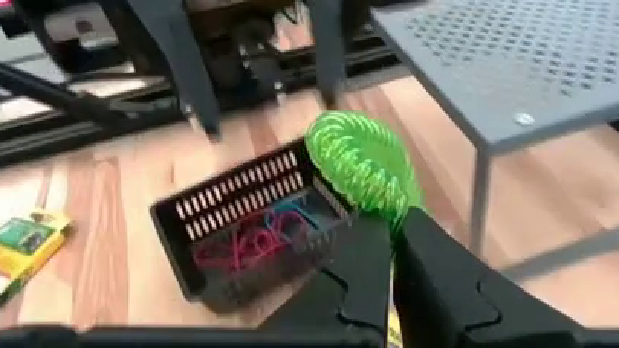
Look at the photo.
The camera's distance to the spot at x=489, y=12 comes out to three hundred eighty-two millimetres.
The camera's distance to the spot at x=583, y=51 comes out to three hundred twenty-three millimetres.
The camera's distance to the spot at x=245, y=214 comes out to four hundred sixty-five millimetres.
